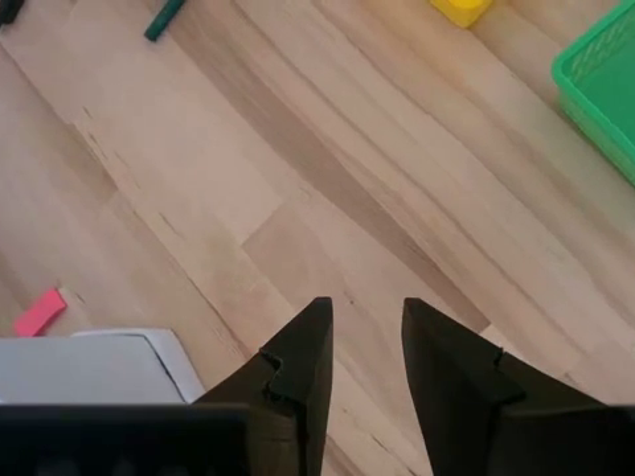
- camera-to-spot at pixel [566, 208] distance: 253 millimeters
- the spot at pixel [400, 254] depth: 280 millimeters
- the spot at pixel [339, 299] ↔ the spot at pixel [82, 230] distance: 216 millimeters
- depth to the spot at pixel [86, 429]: 35 millimeters
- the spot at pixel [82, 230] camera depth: 348 millimeters
